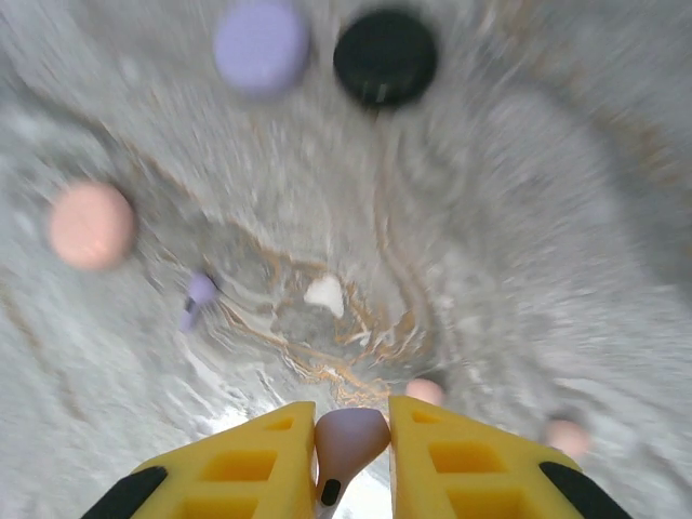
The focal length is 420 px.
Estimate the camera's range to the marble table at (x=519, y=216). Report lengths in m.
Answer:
The marble table at (x=519, y=216) sits about 0.187 meters away.
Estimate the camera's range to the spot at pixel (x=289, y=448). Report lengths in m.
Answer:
The spot at pixel (x=289, y=448) sits about 0.070 meters away.
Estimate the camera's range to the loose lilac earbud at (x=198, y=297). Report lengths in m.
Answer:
The loose lilac earbud at (x=198, y=297) sits about 0.214 meters away.
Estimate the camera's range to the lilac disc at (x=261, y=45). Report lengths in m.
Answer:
The lilac disc at (x=261, y=45) sits about 0.204 meters away.
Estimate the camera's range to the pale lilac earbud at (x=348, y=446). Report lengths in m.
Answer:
The pale lilac earbud at (x=348, y=446) sits about 0.082 meters away.
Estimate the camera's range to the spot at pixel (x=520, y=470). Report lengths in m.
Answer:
The spot at pixel (x=520, y=470) sits about 0.061 meters away.
